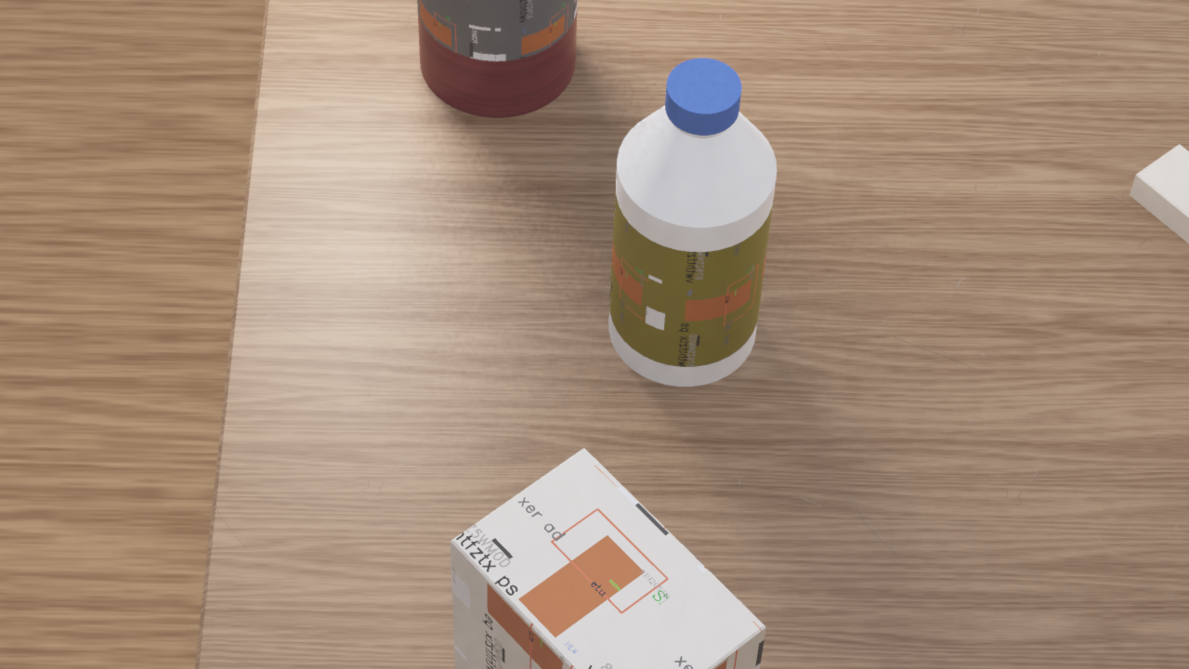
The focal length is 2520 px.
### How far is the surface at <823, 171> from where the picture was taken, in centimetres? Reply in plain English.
The camera is 119.3 centimetres from the surface at <823, 171>.

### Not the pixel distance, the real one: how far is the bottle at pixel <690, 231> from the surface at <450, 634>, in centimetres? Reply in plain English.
I get 19.3 centimetres.

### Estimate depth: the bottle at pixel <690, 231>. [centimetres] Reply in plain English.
About 102.9 centimetres.

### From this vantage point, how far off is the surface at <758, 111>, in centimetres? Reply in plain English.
The surface at <758, 111> sits about 121.4 centimetres away.

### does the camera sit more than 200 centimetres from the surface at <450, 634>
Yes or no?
No

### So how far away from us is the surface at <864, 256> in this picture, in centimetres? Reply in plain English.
It's roughly 116.2 centimetres from the lens.

